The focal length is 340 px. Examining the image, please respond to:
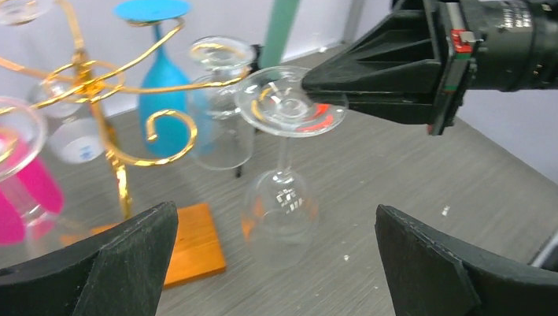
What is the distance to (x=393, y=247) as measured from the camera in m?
0.12

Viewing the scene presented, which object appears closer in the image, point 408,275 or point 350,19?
point 408,275

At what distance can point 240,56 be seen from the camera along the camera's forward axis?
0.962 feet

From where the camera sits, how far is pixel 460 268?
79 mm

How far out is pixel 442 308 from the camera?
3.42 inches

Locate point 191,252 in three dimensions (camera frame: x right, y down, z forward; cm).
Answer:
(-12.9, 14.0, 50.0)

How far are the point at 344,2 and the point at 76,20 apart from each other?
2.251ft

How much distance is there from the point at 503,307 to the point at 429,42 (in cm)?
17.6

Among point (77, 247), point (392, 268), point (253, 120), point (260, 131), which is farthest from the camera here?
point (260, 131)

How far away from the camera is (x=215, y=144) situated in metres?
0.33

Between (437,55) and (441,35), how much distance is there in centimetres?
1.4

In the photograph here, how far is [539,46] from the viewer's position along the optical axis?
0.652ft

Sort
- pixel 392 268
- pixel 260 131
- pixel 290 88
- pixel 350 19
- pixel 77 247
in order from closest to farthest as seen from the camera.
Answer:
pixel 77 247 < pixel 392 268 < pixel 290 88 < pixel 260 131 < pixel 350 19

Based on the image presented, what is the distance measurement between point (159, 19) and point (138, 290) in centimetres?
29.3

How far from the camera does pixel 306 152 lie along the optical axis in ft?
2.30

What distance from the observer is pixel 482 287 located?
2.74 inches

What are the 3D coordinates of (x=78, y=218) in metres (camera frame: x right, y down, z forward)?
(-0.320, 0.097, 0.537)

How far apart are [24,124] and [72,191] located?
1.401ft

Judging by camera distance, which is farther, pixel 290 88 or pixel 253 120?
pixel 290 88

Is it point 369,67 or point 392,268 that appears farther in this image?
point 369,67

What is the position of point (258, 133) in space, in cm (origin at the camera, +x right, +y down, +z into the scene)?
(-4.3, -5.1, 72.1)

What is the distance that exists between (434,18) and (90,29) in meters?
0.60

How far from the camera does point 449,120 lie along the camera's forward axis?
221 mm
